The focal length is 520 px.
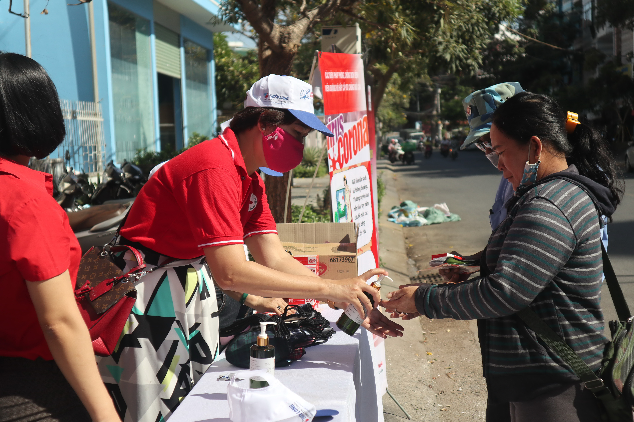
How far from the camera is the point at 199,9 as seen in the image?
12797mm

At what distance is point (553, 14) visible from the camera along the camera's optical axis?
95.6 feet

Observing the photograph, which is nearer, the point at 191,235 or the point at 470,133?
the point at 191,235

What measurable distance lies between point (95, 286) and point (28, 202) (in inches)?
18.8

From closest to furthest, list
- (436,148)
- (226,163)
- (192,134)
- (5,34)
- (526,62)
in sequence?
(226,163)
(5,34)
(192,134)
(526,62)
(436,148)

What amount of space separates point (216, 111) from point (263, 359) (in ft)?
52.5

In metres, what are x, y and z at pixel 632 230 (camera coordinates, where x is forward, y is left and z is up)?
(8.62, -5.28, -0.33)

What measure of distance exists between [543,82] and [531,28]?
3347 millimetres

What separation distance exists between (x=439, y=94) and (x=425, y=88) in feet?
71.2

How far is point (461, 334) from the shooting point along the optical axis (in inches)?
200

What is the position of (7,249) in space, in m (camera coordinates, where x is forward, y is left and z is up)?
(1.22, 0.74, -0.09)

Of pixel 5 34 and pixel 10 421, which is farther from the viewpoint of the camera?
pixel 5 34

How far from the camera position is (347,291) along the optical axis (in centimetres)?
197

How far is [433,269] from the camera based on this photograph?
8.45 ft

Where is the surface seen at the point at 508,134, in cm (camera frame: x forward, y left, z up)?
(182, -68, 27)

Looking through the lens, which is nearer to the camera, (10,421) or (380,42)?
(10,421)

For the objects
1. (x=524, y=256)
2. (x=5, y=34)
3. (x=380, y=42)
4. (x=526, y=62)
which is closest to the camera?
(x=524, y=256)

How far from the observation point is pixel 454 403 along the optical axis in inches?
148

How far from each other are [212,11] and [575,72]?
25841 millimetres

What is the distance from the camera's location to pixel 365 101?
15.5 ft

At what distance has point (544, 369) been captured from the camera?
167 cm

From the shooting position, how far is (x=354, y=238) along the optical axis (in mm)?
3281

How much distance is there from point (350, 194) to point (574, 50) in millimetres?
31713
